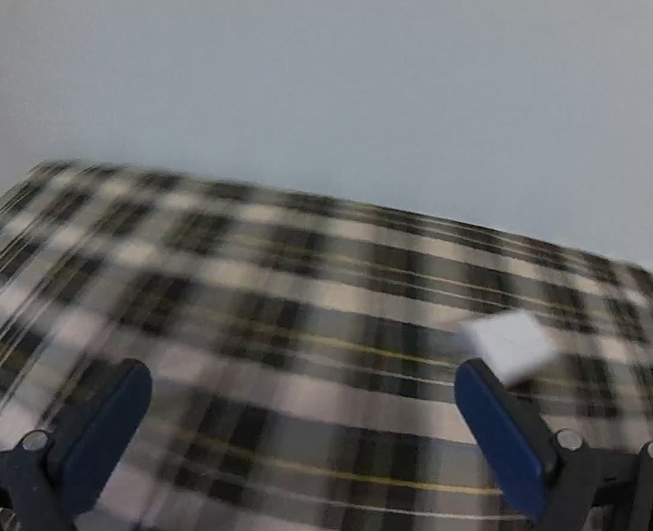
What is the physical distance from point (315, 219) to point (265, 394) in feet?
0.48

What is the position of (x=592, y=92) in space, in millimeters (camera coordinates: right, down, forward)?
(219, -137, 215)

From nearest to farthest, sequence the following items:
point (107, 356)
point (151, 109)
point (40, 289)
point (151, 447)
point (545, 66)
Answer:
point (151, 447), point (107, 356), point (40, 289), point (545, 66), point (151, 109)

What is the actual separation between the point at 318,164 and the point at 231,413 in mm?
212

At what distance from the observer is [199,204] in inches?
10.43

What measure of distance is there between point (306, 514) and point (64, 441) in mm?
94

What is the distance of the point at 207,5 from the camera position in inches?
8.68

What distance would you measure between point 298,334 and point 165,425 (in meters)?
0.08

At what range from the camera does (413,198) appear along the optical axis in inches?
11.84

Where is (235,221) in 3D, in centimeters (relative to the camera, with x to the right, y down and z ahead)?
(-6.4, -3.2, 25.4)

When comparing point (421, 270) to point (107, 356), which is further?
point (421, 270)

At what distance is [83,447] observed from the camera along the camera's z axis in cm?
6.1

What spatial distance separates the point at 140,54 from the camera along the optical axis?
9.73 inches

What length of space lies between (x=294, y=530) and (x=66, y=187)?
32.1 centimetres

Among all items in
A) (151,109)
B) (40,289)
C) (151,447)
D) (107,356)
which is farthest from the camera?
(151,109)

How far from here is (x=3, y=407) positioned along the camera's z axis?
0.381ft

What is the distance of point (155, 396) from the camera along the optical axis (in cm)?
14.4

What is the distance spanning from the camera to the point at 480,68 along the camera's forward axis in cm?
22.8

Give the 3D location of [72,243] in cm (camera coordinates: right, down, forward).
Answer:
(-17.7, -1.5, 21.3)

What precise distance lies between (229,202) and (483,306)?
7.75 inches

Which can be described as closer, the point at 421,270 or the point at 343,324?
the point at 343,324

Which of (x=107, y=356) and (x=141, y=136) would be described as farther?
(x=141, y=136)

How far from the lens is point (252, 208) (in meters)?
0.27
